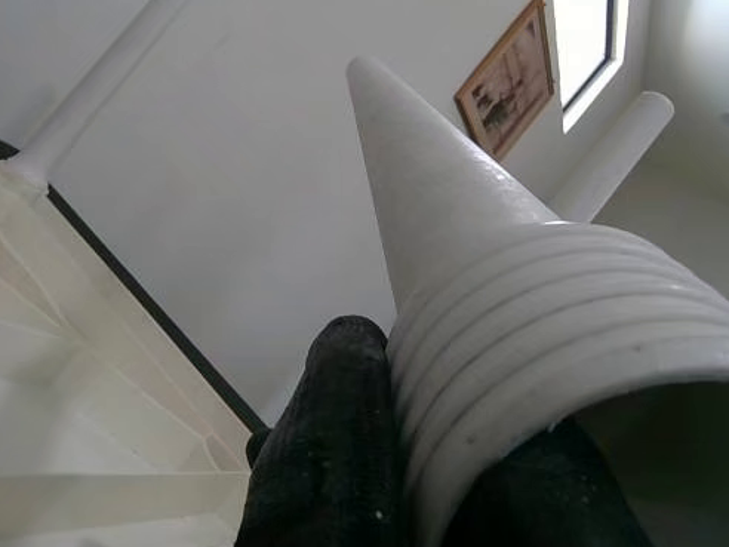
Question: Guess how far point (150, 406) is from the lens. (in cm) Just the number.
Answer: 39.1

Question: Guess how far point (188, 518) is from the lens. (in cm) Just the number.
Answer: 31.2

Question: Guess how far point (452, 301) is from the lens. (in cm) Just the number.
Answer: 7.0

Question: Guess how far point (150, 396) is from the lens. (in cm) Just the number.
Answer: 40.0

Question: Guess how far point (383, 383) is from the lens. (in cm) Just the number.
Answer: 7.0

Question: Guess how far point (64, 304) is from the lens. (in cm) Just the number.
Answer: 41.3

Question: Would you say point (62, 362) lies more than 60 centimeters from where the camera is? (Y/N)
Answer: N.

